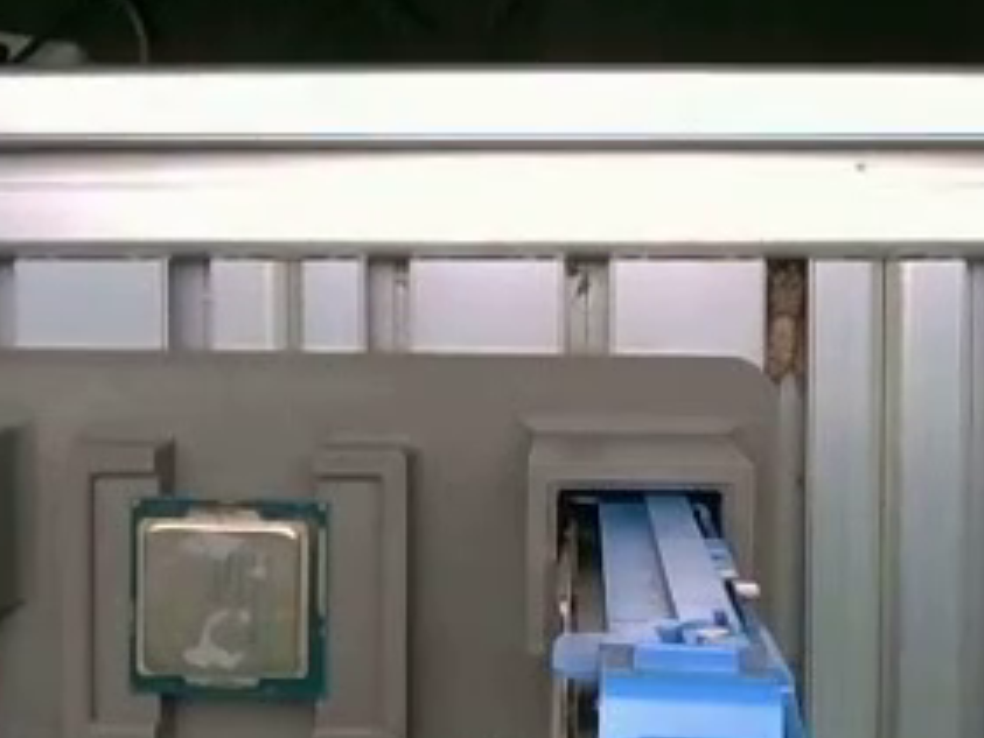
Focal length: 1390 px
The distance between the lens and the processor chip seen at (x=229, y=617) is 0.26 meters.
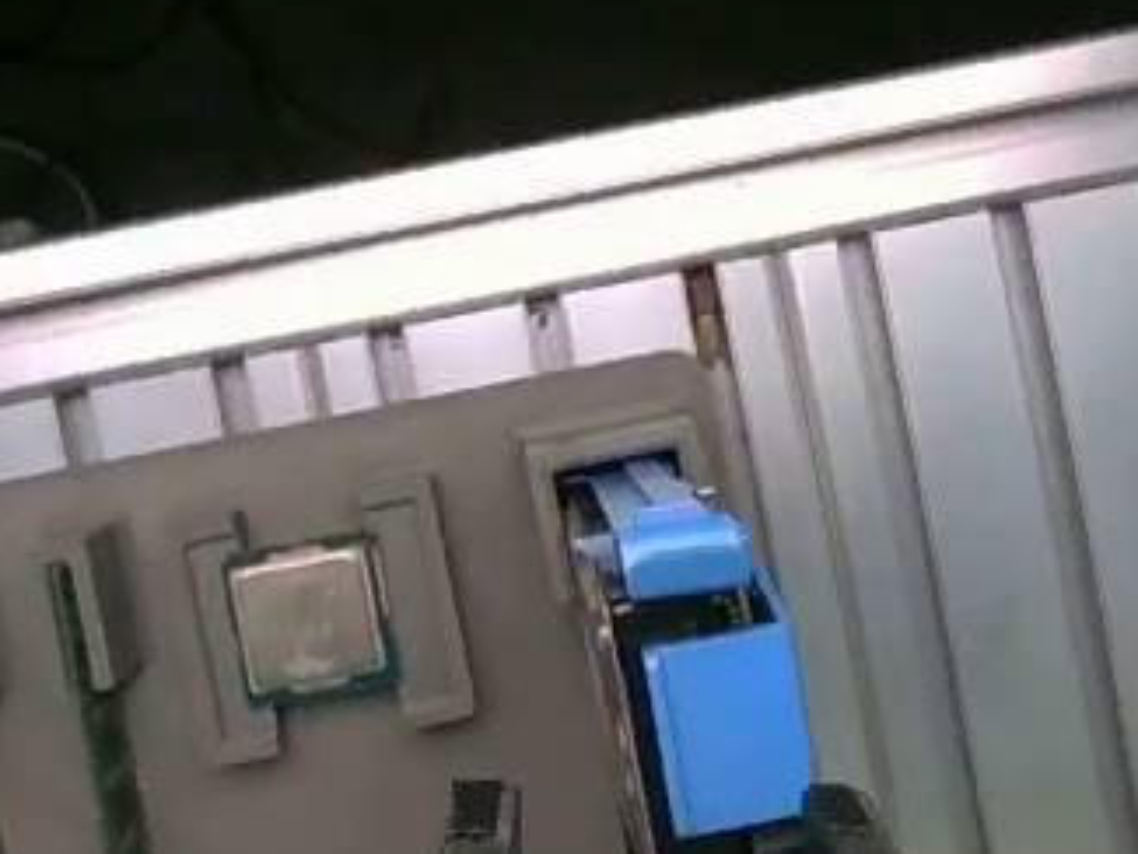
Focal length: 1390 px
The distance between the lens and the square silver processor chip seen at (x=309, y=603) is 0.33 meters.
